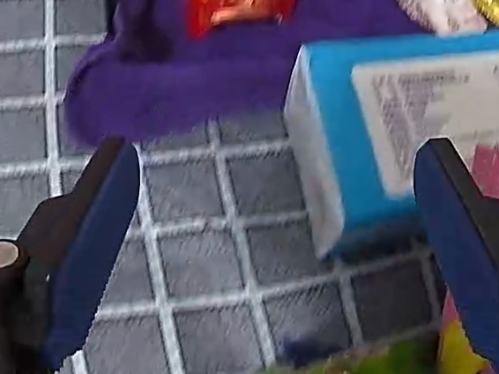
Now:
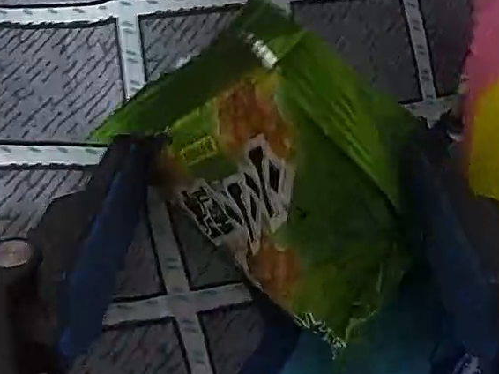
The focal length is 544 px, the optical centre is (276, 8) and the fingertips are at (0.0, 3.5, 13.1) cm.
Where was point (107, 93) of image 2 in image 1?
[250, 344]
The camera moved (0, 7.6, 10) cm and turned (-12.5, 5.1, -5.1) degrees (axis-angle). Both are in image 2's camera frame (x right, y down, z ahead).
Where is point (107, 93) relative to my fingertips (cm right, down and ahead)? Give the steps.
Same point in image 1: (250, 344)
Lens distortion: too large to triangulate
Depth ~ 12.9 cm
Right of the camera ~ -4.2 cm
Down from the camera ~ 2.1 cm
From the fingertips = (right, down, depth) - fingertips = (-4.2, 2.1, 12.9) - (0.0, 3.5, 13.1) = (-4.2, -1.4, -0.2) cm
Between the fingers? maybe
